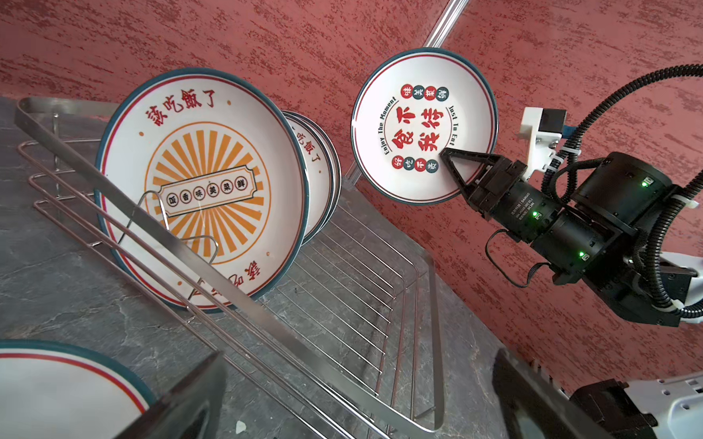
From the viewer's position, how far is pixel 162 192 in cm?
26.5

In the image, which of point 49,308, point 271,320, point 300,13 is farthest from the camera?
point 300,13

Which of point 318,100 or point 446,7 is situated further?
point 446,7

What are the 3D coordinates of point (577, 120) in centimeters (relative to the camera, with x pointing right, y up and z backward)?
(53.6, 21.9, -61.3)

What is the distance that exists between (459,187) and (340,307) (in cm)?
23.6

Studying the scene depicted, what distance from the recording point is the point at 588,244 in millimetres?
276

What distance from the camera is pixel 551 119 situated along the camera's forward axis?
30.9 cm

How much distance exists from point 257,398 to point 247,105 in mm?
250

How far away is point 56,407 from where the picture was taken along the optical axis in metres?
0.168

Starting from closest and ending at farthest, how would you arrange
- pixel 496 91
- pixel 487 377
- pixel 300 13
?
pixel 487 377 → pixel 300 13 → pixel 496 91

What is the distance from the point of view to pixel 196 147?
257 millimetres

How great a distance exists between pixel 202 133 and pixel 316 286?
9.87 inches

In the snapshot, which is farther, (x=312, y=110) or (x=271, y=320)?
(x=312, y=110)

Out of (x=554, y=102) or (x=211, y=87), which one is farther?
(x=554, y=102)

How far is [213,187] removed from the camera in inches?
10.20

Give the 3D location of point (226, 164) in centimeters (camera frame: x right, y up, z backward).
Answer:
(-11.7, 4.9, -25.6)

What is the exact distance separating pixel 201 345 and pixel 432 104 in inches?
15.04

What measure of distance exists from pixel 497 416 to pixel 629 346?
391 mm

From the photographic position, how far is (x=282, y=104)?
636mm

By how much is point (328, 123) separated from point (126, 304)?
624 millimetres

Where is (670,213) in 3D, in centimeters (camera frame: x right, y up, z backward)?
(30.4, 0.5, -24.6)

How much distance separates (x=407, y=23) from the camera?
0.710m

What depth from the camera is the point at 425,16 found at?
2.413 ft
